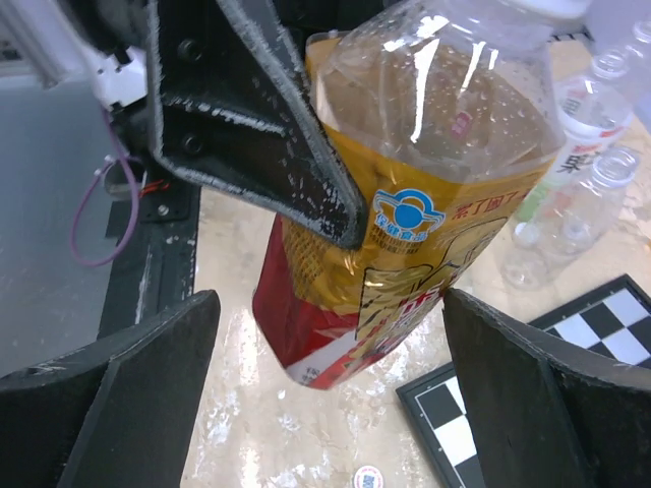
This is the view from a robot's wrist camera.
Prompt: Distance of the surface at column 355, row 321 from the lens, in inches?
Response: About 4.9 in.

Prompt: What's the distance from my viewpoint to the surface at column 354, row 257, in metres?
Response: About 0.104 m.

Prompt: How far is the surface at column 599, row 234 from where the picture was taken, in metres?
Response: About 0.374 m.

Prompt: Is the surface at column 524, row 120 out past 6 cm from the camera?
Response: Yep.

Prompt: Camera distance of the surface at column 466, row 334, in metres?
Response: About 0.123 m.

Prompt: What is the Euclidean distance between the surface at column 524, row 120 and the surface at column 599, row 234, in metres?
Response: About 0.361 m.

